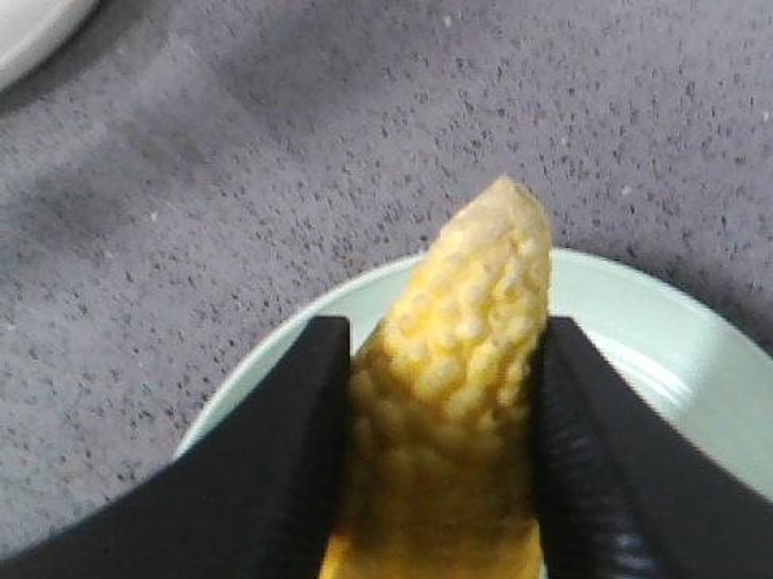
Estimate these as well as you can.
* **the plate at pixel (702,374) left-right relation to gripper:** right
* **forward gap from the fingertips along the gripper's pointing direction to the plate at pixel (702,374) (meters):** 0.081
